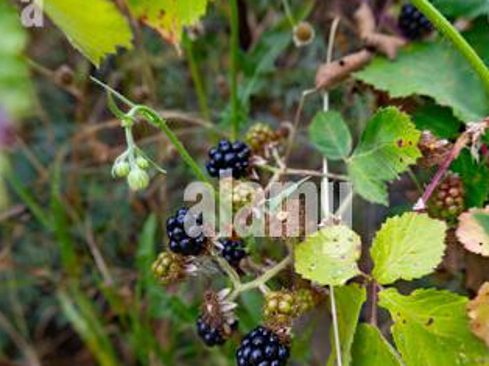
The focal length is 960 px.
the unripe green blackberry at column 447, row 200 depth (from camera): 34 centimeters.
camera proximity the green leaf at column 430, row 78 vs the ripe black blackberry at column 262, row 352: The ripe black blackberry.
